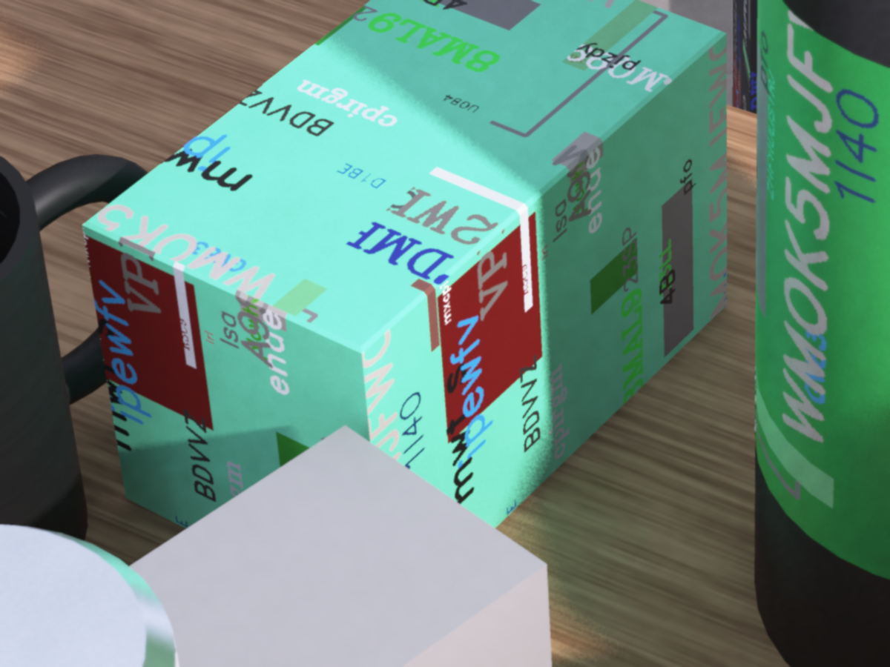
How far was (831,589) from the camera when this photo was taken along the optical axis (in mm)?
628

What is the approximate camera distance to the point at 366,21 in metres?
0.70

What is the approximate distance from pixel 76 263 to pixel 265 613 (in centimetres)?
19.2

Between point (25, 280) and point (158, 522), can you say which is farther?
point (158, 522)

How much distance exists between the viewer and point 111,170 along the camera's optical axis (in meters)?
0.68

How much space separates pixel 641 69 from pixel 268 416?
0.11m

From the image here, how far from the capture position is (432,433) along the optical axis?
2.140ft

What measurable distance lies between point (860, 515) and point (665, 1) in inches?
58.35

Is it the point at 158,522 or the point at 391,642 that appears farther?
the point at 158,522

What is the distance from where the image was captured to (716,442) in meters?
0.71

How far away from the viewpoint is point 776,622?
654 mm

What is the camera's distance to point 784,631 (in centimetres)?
65.1

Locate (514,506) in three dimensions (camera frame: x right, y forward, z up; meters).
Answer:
(0.014, 0.692, -0.036)

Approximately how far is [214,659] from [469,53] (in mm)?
163

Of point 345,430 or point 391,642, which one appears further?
point 345,430

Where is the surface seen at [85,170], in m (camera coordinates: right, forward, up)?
(-0.073, 0.673, 0.033)

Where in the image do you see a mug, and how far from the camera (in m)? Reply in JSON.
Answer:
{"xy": [33, 345], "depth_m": 0.648}

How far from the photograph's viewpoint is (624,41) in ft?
2.26
